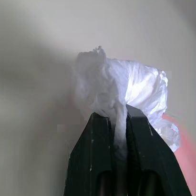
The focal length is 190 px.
From the camera, how far is the surface at (152, 134)? I need it in inches.
2.6 inches
Tell me if the surface at (121, 118) is nearer to the camera than 4 inches.
yes
which of the surface at (116, 135) and the surface at (149, 82) does the camera see from farther away
the surface at (149, 82)
Find the distance between the surface at (93, 118) and the camera. I need it in inches.
2.8 inches
